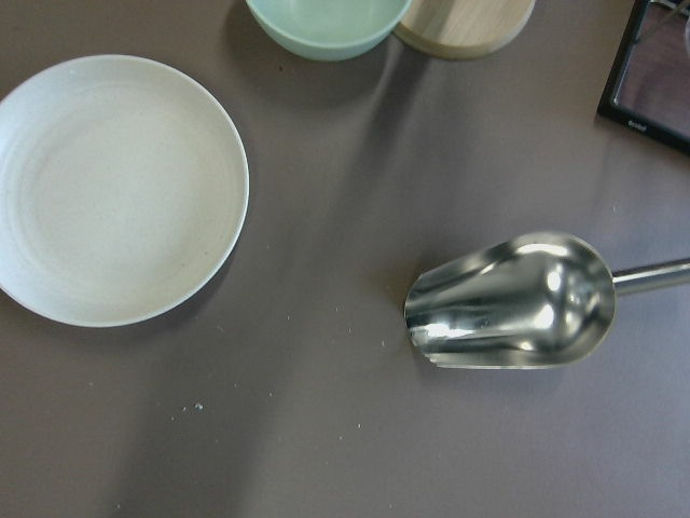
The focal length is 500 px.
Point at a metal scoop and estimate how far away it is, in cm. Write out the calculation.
Pixel: (528, 302)
Edge pixels: (547, 232), (547, 367)
Size in pixels = 367 − 232 = 135 px
True size ≈ 9.9 cm
Depth = focal length × true size / size in pixels = 500 × 9.9 / 135 = 36.7 cm
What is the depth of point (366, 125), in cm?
40.9
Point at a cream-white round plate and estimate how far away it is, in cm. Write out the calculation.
Pixel: (125, 175)
Edge pixels: (123, 56), (123, 324)
Size in pixels = 324 − 56 = 268 px
True size ≈ 20.2 cm
Depth = focal length × true size / size in pixels = 500 × 20.2 / 268 = 37.7 cm
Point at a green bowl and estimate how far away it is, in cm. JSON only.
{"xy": [317, 29], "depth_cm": 40.8}
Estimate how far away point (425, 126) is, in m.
0.414
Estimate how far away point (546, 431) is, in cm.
38.6
